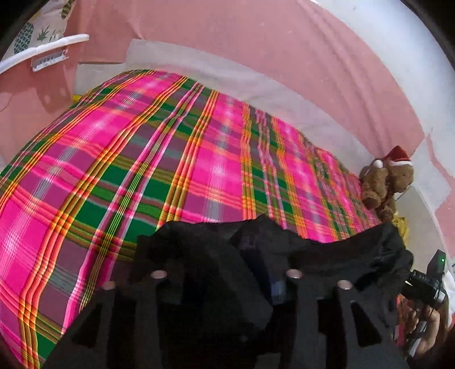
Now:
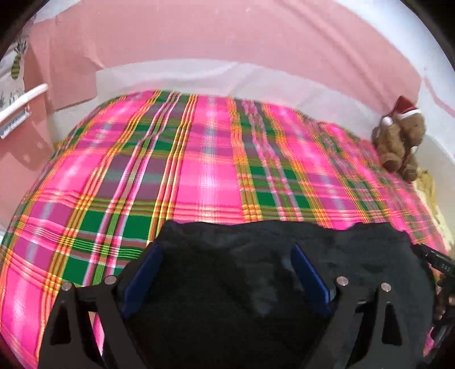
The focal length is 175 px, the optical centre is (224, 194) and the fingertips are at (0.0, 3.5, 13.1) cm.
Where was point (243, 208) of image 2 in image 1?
[242, 198]
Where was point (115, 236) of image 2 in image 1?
[136, 192]
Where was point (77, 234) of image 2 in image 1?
[98, 182]
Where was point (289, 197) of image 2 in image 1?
[277, 201]
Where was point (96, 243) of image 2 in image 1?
[116, 194]
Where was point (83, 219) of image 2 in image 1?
[106, 170]
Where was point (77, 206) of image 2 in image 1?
[100, 158]
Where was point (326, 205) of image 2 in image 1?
[305, 215]
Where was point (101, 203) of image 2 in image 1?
[124, 161]
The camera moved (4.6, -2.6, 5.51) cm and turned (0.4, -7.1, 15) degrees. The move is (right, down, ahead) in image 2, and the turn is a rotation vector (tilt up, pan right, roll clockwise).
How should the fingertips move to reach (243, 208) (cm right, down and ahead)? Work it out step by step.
Same point in image 1: (242, 198)
Lens distortion: small
With the camera's turn undone = (242, 198) rotated by (-0.4, 7.1, -15) degrees = (265, 192)
Parallax in x = 265 - 243 = 22 px
Pixels from centre = 265 - 224 = 41 px
Depth = (focal length · move right - pixels from centre · move ahead) / parallax = (175 · 4.6 - 41 · 5.51) / 22 = (805 - 225.91) / 22 = 579.09 / 22 = 26.3 cm
Right of the camera = (x - centre x) · depth / focal length = (243 - 224) · 26.3 / 175 = 2.9 cm
Down from the camera = (y - centre y) · depth / focal length = (208 - 194) · 26.3 / 175 = 2.1 cm
Offset = (right, down, depth) - fingertips = (2.9, 2.1, 26.3) - (0.0, 3.5, 13.1) = (2.9, -1.4, 13.2) cm
Would closing now pinch that exact spot? no
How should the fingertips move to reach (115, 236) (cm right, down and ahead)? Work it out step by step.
Same point in image 1: (136, 192)
Lens distortion: too large to triangulate
Estimated depth ≈ 19.0 cm
Right of the camera ≈ -14.1 cm
Down from the camera ≈ 5.3 cm
Offset = (right, down, depth) - fingertips = (-14.1, 5.3, 19.0) - (0.0, 3.5, 13.1) = (-14.1, 1.8, 5.9) cm
Would closing now pinch that exact spot? no
